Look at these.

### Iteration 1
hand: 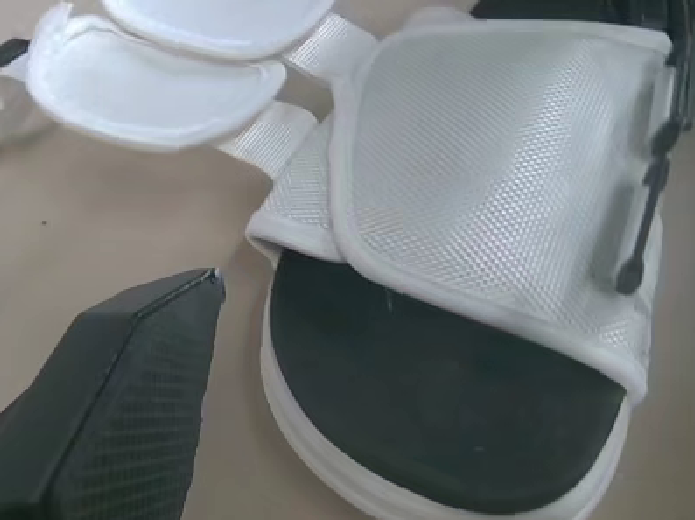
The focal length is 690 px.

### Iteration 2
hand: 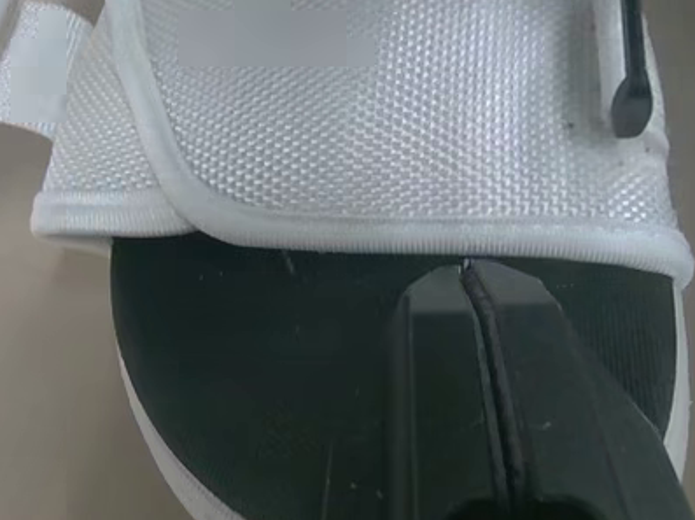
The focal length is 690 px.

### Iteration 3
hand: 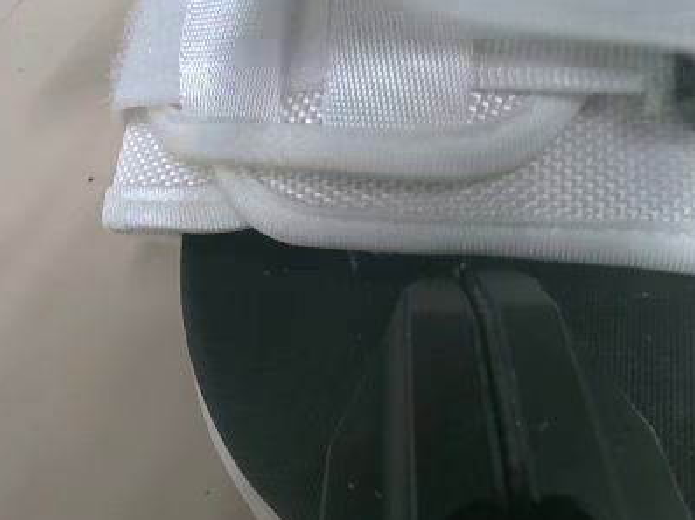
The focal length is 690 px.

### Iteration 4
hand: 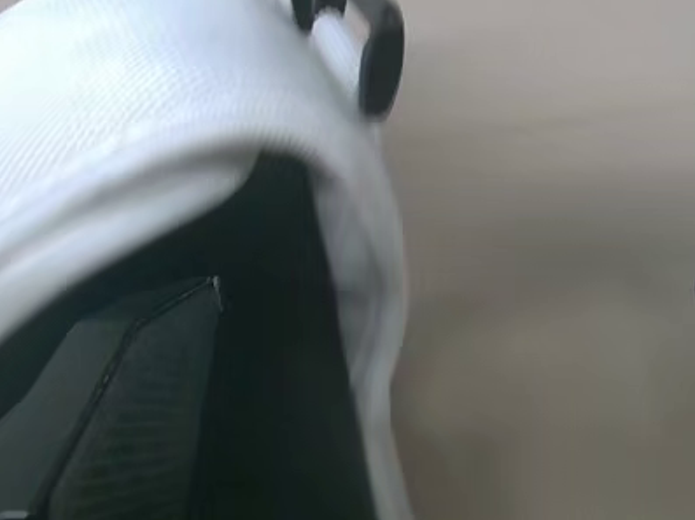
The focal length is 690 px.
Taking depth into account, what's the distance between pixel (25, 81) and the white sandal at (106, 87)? 0.016 m.
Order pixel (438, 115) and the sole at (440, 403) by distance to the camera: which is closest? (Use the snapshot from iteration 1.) The sole at (440, 403).
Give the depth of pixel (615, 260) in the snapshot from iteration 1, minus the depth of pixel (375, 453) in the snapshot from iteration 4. 0.044 m.
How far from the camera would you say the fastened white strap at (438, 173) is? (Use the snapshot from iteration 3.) 0.094 m.
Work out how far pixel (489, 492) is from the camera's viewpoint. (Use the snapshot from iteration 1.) 0.128 m.
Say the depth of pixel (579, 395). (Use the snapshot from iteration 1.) 0.139 m.
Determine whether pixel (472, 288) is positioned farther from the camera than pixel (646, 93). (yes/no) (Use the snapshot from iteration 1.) No.
